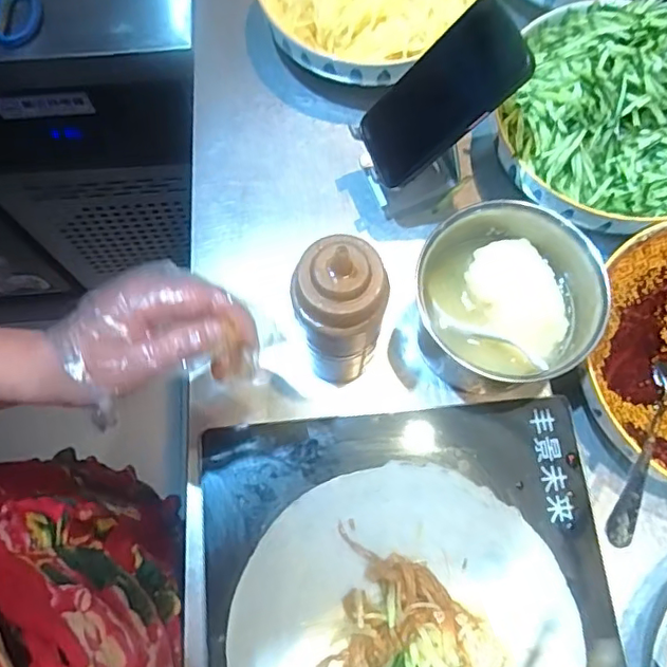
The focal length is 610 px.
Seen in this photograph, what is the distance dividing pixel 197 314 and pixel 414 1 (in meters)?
0.390

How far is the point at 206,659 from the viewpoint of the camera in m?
0.443

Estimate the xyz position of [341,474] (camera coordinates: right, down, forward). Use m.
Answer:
(0.007, 0.110, 0.475)

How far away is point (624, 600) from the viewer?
1.529ft

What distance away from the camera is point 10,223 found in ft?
3.129

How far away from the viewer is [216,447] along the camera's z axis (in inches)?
19.26

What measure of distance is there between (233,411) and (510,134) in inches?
13.50

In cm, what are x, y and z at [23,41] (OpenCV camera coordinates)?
(-31.6, -29.8, 62.0)

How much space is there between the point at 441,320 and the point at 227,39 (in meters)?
0.382

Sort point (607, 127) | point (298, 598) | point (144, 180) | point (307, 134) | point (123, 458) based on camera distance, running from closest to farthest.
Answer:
1. point (298, 598)
2. point (607, 127)
3. point (307, 134)
4. point (123, 458)
5. point (144, 180)

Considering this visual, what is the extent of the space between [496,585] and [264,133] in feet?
1.506

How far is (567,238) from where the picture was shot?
47.5 cm

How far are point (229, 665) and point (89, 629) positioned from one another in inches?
4.61

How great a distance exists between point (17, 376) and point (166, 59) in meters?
0.428

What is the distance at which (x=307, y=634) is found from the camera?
1.434 ft

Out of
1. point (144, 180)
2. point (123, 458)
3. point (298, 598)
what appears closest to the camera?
point (298, 598)

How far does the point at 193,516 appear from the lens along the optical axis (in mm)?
485

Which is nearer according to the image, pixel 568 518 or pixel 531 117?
pixel 568 518

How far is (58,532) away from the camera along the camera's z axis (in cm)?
41.3

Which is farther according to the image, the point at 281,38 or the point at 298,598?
the point at 281,38

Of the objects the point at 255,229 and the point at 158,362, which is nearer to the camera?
the point at 158,362

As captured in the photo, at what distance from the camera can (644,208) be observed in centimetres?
49.9

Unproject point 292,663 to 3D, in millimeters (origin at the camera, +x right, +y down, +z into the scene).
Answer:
(-29, 235, 432)
